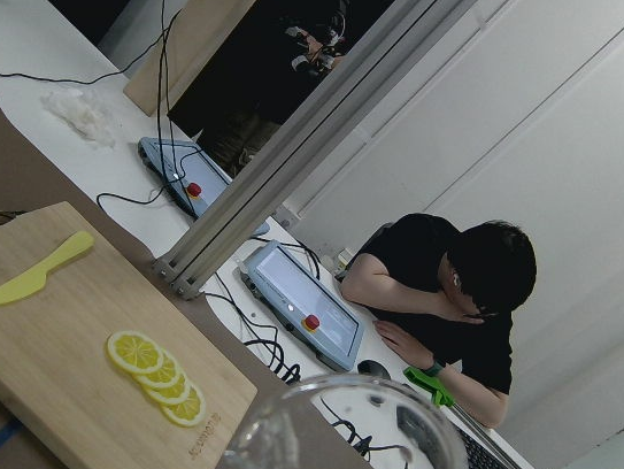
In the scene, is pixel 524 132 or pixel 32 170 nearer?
pixel 32 170

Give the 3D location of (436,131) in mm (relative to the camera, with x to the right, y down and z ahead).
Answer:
(567, -471, 2441)

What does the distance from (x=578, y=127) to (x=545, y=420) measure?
1.277 m

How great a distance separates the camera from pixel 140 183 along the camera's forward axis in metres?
1.039

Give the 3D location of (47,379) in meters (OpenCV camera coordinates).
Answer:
(-0.226, 0.124, 0.450)

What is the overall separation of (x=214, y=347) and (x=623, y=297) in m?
2.380

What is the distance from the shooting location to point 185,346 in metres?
0.605

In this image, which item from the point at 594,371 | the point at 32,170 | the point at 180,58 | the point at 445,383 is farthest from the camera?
the point at 594,371

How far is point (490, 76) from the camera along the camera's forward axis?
7.651ft

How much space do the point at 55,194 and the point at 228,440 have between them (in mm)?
367

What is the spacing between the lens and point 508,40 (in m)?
2.278

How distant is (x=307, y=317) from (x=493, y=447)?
0.660 metres

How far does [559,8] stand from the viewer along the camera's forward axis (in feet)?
7.252

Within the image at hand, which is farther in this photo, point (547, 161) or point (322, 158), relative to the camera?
point (547, 161)

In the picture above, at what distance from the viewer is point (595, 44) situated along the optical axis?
222.8 centimetres

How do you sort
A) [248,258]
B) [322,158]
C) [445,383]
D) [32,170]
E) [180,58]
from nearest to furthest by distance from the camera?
[322,158], [32,170], [248,258], [180,58], [445,383]

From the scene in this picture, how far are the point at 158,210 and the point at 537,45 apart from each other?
1925 mm

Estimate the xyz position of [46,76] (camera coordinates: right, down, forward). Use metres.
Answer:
(-0.542, -0.323, 1.066)

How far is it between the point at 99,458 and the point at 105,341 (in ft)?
0.400

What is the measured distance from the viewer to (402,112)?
2.438m

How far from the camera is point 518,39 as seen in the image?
227.1 cm

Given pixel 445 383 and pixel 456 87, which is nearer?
pixel 445 383

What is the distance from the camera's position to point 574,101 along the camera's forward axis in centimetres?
230.8
